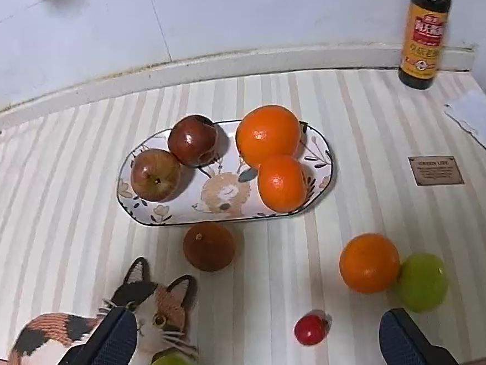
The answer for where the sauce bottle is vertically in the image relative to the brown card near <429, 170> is up.
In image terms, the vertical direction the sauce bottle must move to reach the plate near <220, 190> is down.
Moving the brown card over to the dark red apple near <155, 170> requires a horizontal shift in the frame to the left.
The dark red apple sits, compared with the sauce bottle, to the left in the photo.
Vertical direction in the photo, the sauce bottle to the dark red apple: down.
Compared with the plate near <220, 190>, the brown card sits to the right in the photo.
